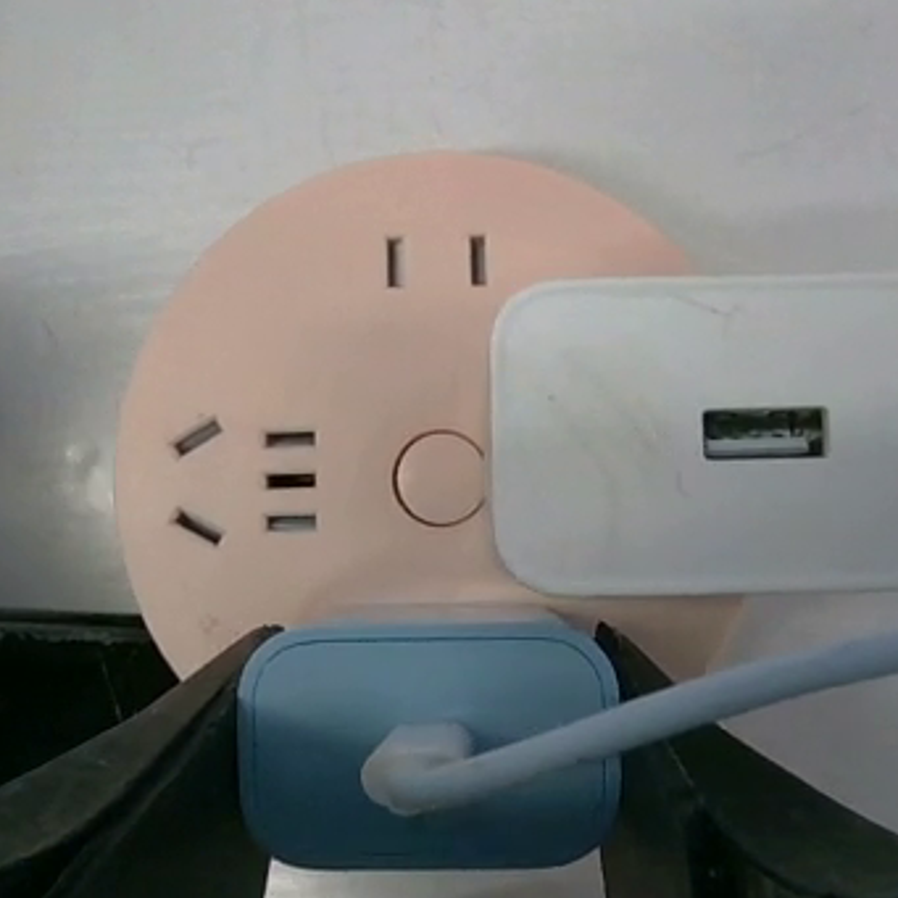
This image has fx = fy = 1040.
TCP approach distance the socket at 304,420 ... 1.2 inches.
left or right from the jaws to the socket at 304,420 ... Left.
